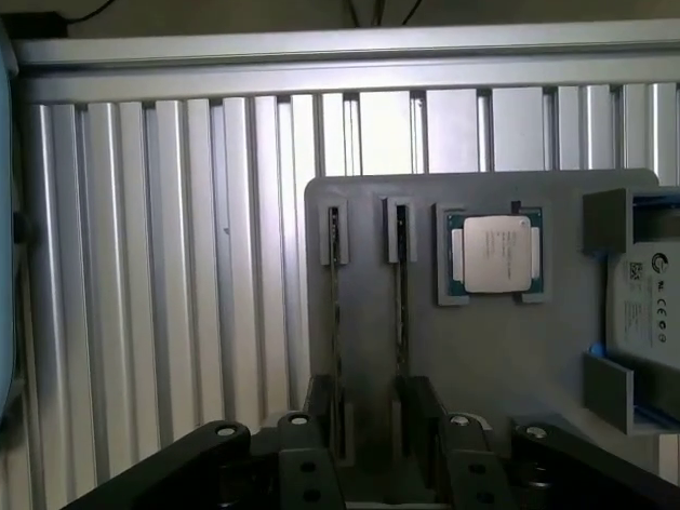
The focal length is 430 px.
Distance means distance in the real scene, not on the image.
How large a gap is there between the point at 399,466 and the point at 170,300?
16.8 cm

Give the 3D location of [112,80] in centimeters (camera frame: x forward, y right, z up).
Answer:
(25.1, -13.5, 10.4)

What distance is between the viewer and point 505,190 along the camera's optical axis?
0.247m

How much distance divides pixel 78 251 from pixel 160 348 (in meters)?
0.077

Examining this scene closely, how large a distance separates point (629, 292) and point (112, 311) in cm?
29.2

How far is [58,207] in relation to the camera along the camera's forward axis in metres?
0.253

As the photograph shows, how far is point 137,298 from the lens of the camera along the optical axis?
0.837 ft

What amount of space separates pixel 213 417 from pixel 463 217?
189mm

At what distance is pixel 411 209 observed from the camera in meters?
0.222

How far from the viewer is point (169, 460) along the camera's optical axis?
85 mm

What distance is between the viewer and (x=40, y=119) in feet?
0.819

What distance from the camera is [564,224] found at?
9.73 inches

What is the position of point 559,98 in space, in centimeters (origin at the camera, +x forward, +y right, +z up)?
(25.4, 13.2, 9.4)

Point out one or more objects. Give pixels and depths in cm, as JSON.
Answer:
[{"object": "silver hard drive", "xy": [651, 306], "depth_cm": 20.8}, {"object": "CPU", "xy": [494, 253], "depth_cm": 23.4}, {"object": "grey holder", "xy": [478, 360], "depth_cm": 24.8}]

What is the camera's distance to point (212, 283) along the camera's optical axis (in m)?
0.256
